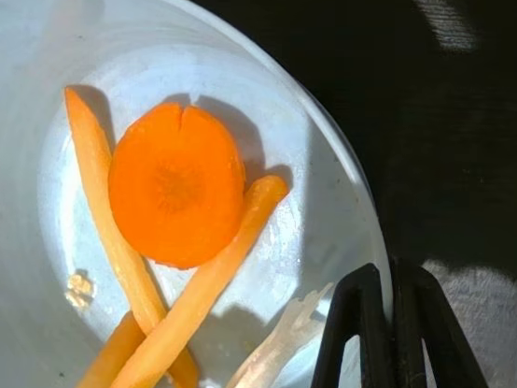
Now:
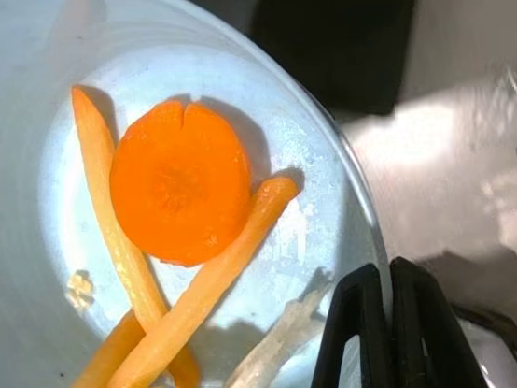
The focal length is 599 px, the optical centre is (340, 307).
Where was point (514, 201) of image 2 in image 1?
out of view
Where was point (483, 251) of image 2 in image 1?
out of view
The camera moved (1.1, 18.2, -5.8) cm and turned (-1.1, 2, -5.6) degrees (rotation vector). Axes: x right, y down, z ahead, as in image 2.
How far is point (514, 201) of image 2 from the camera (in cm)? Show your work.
In image 1: out of view, so can't triangulate
Depth ~ 109.9 cm
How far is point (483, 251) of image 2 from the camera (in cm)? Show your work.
In image 1: out of view, so can't triangulate
Depth ~ 114.8 cm
